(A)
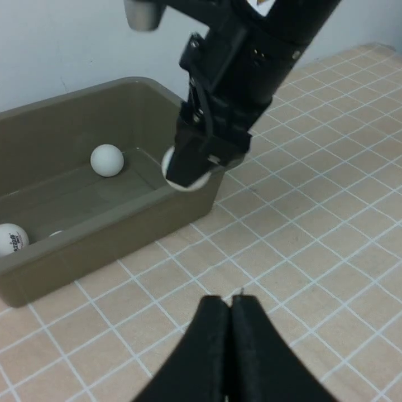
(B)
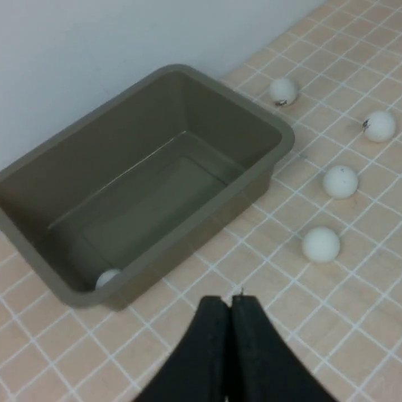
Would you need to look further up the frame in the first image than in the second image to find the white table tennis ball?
yes
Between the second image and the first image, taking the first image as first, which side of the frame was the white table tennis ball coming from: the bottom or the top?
the top
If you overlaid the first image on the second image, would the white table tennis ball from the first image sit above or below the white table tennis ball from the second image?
above
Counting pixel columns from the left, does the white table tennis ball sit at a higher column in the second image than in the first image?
yes
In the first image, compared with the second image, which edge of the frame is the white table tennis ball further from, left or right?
right
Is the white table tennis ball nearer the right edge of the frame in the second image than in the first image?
yes
